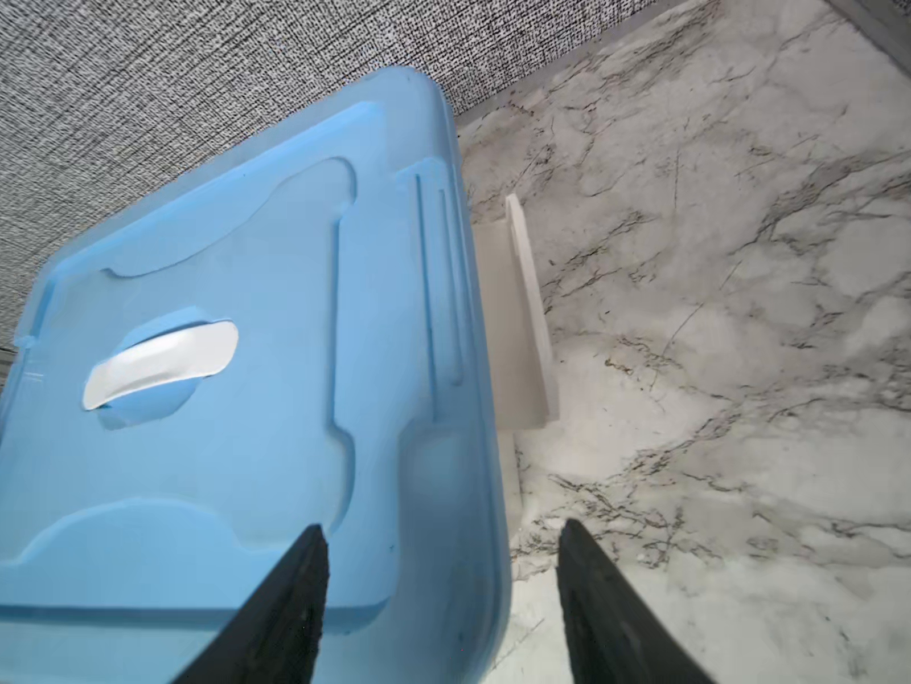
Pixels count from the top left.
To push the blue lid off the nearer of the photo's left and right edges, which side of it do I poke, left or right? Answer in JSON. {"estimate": "right"}
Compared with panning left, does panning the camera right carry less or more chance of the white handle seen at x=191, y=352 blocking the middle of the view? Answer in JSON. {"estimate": "less"}
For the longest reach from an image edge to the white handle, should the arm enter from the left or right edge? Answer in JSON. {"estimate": "right"}
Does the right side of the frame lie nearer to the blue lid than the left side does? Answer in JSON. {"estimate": "no"}
